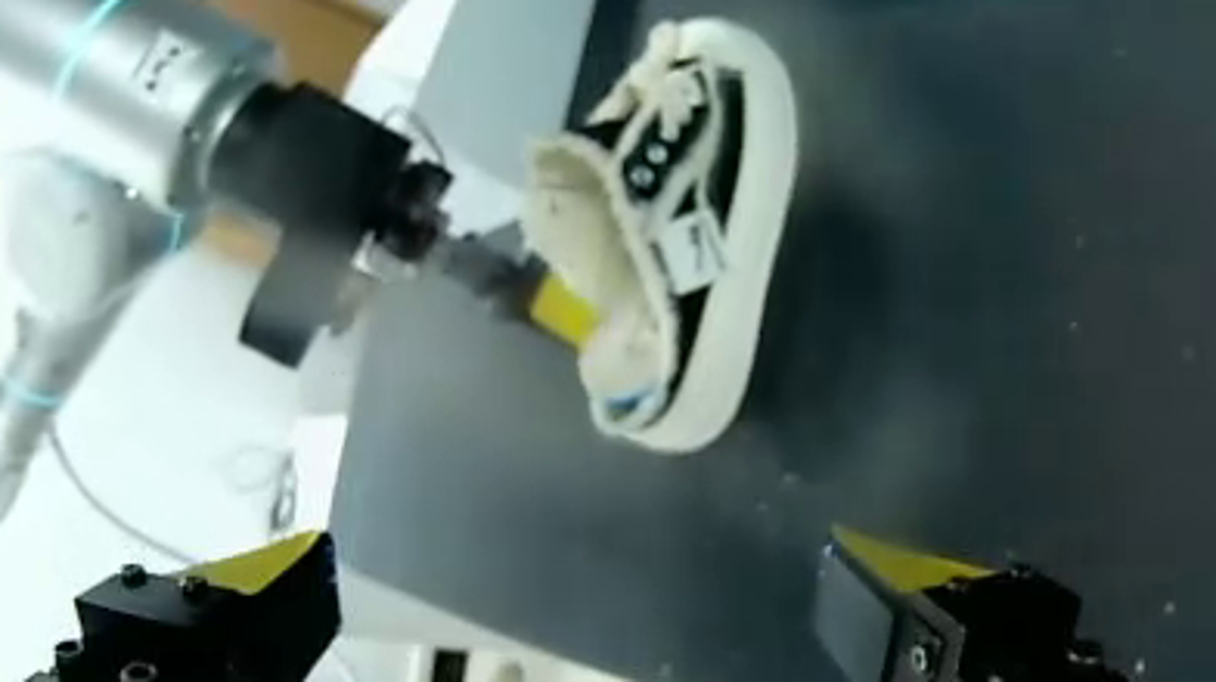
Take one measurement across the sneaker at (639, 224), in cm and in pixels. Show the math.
Real size ≈ 13.2 cm
Endpoints: (528, 199), (773, 254)
Size in pixels = √((773 − 528)² + (254 − 199)²) = 251 px
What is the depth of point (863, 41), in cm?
32.8
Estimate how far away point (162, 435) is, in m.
1.33
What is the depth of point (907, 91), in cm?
29.5
